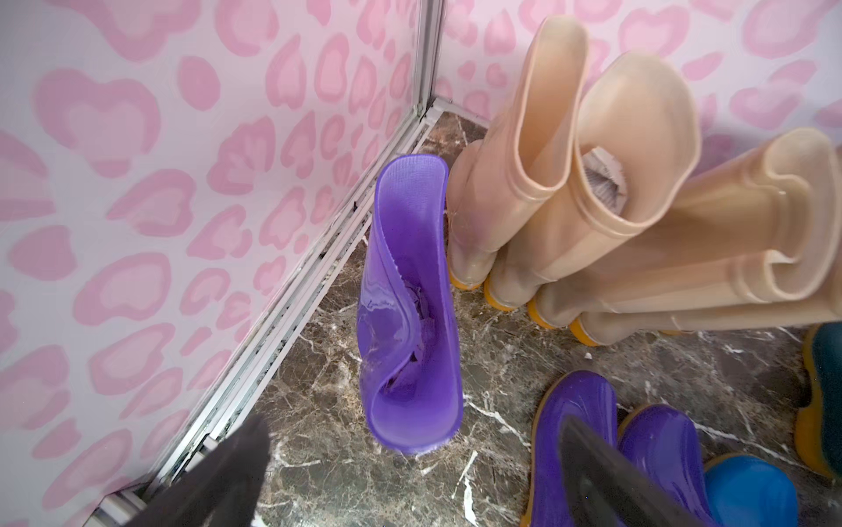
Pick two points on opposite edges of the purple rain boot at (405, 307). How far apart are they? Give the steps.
True span ≈ 14.8 cm
Opposite edges: (396, 159), (414, 452)
Span in the image = sqrt((414 - 396)^2 + (452 - 159)^2) = 294 px
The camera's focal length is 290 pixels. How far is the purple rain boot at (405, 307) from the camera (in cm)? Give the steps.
Depth = focal length * true span / span in the image = 290 * 14.8 / 294 = 14.6 cm
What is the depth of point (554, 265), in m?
0.255
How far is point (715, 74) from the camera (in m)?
0.377
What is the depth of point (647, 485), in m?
0.064
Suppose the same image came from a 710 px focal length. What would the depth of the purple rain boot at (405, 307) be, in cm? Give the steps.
Depth = focal length * true span / span in the image = 710 * 14.8 / 294 = 35.7 cm
